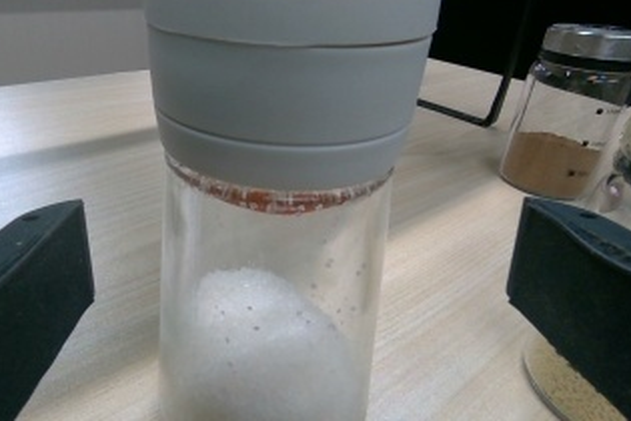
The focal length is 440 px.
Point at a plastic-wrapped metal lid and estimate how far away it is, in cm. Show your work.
Pixel: (601, 43)
Endpoints: (595, 59), (599, 27)
Size in pixels = √((599 - 595)² + (59 - 27)²) = 32 px
Real size ≈ 2.0 cm
Depth = focal length · real size / size in pixels = 440 · 2.0 / 32 = 27.5 cm
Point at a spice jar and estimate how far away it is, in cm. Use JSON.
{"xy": [581, 85], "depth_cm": 26.5}
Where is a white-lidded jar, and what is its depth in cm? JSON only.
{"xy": [289, 35], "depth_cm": 6.6}
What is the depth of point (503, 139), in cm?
39.5
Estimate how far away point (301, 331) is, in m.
0.093
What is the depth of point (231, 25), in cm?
6.7
